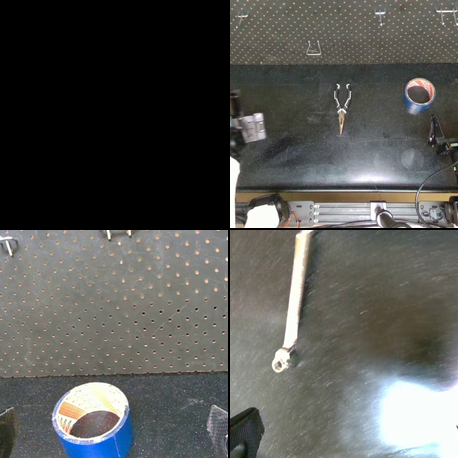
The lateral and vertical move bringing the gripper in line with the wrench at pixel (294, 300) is 8cm left and 1cm up.
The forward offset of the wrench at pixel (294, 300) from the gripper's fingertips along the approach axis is 17cm.
